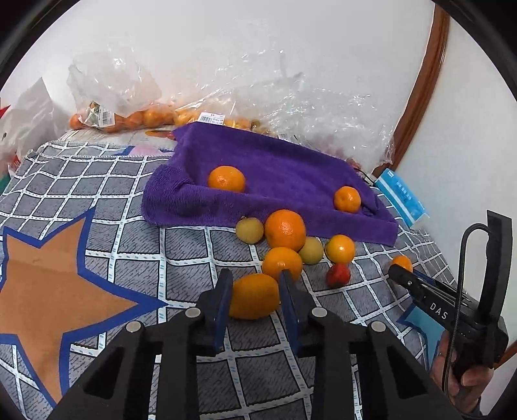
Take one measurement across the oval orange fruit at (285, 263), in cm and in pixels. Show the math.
Actual size ≈ 3.2 cm
Opposite edges: (262, 263), (302, 264)
Size in pixels = √((302 − 262)² + (264 − 263)²) = 40 px
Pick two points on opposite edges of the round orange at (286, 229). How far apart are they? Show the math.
Actual size ≈ 3.7 cm
Opposite edges: (264, 226), (305, 232)
Size in pixels = √((305 − 264)² + (232 − 226)²) = 41 px
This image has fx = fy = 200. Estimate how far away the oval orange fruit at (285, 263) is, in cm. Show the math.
Distance = focal length × actual size ÷ size in pixels = 200 × 3.2 ÷ 40 = 16.0 cm
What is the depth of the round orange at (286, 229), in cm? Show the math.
Distance = focal length × actual size ÷ size in pixels = 200 × 3.7 ÷ 41 = 18.0 cm
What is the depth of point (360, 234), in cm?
24.0
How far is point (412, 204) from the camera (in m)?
0.344
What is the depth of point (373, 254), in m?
0.239
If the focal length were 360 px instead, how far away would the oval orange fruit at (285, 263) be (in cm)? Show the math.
Distance = focal length × actual size ÷ size in pixels = 360 × 3.2 ÷ 40 = 28.8 cm
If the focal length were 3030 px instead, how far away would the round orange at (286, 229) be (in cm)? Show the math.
Distance = focal length × actual size ÷ size in pixels = 3030 × 3.7 ÷ 41 = 273.4 cm
